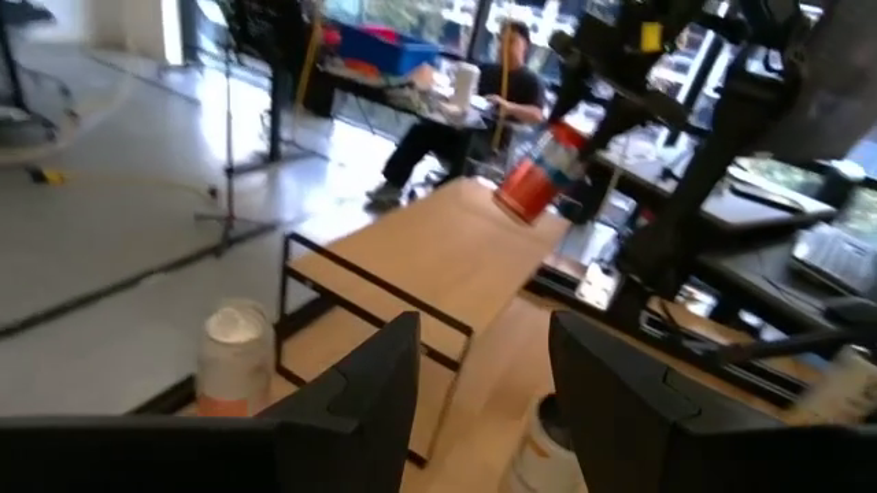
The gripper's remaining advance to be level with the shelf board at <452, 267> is 36.3 cm.
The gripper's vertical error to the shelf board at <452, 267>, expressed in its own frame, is 13.1 cm down.
